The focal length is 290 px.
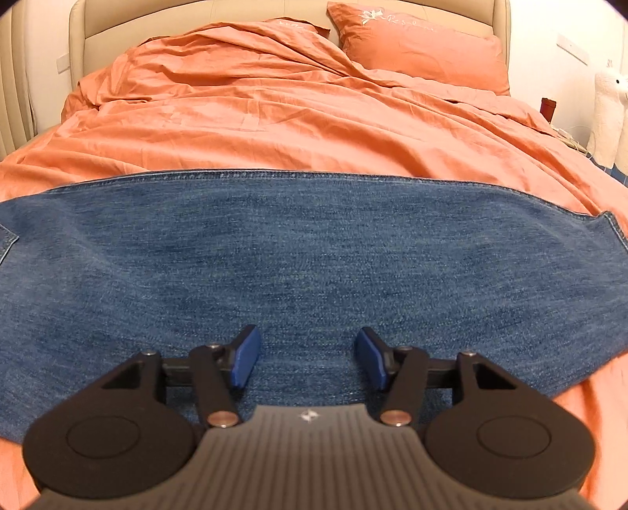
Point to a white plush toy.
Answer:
(608, 114)

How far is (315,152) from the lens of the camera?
29.0cm

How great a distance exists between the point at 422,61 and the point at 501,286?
2.806 feet

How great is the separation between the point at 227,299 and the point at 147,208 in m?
0.131

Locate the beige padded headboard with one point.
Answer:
(94,43)

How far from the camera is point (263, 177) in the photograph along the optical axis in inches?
9.52

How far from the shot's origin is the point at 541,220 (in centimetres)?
22.5

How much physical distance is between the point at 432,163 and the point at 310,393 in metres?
0.258

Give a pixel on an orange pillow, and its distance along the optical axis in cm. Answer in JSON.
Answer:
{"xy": [424, 51], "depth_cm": 68.4}

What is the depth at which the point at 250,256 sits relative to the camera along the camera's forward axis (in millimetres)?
181

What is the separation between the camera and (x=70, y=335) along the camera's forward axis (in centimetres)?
12.8

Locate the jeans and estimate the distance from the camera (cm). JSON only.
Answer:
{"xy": [294, 243], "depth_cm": 18.8}

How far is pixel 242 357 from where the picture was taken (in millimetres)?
98

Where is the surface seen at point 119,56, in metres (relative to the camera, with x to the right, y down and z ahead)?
(-0.647, -0.705, 0.646)

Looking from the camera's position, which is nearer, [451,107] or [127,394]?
[127,394]

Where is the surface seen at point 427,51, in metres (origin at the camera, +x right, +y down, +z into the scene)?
(0.371, -0.664, 0.683)

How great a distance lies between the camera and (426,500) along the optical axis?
0.106 feet

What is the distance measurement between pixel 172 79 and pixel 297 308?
2.522 ft

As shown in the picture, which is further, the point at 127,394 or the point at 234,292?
the point at 234,292

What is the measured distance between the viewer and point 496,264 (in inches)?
7.05

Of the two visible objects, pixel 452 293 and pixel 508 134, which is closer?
pixel 452 293
